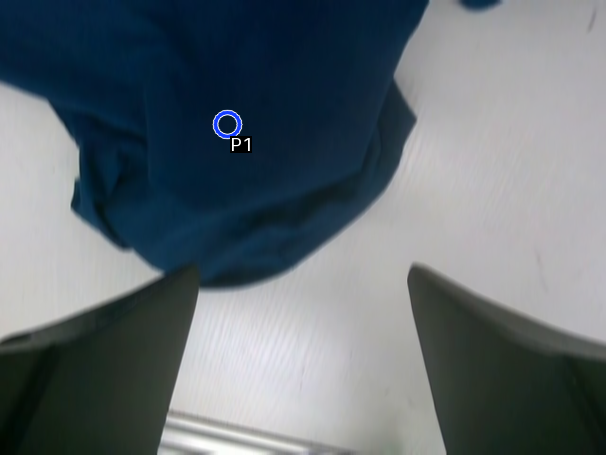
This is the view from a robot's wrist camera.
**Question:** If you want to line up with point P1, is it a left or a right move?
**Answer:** Going by the photo, left.

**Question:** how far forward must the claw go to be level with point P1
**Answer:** Roughly 5.0 inches.

